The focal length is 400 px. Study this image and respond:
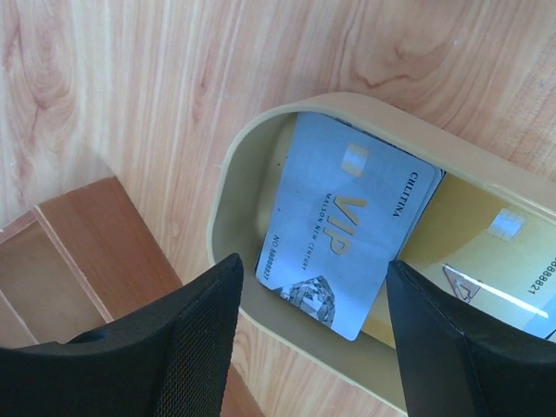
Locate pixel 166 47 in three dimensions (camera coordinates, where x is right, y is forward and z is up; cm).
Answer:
(-5.3, 19.5, 7.6)

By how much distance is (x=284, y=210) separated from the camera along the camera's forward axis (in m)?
0.164

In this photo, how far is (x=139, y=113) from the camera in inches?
8.64

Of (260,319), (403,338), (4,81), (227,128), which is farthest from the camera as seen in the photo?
(4,81)

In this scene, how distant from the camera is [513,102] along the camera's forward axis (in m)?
0.135

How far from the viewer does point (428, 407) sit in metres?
0.088

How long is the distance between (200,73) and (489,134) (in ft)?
0.427

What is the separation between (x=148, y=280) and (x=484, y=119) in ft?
0.642

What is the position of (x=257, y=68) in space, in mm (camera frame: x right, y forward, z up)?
(-9, 177, 62)

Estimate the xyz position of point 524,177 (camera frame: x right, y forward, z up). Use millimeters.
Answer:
(85, 129, 11)

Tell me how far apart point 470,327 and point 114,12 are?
20.9cm

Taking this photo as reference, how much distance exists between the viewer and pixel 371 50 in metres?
0.152

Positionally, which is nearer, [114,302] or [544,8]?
[544,8]

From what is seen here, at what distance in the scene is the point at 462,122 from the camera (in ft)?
0.478

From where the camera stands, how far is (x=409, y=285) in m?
0.106

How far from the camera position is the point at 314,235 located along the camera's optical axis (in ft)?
0.531

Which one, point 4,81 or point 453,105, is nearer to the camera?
point 453,105

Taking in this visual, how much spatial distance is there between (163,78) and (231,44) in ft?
0.144

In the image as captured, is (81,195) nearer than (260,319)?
No

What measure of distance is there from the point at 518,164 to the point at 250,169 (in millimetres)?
105

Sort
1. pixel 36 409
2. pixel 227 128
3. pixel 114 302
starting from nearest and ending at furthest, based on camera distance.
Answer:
pixel 36 409 < pixel 227 128 < pixel 114 302

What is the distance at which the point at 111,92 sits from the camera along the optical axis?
223mm

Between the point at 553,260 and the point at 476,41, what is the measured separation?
3.24 inches
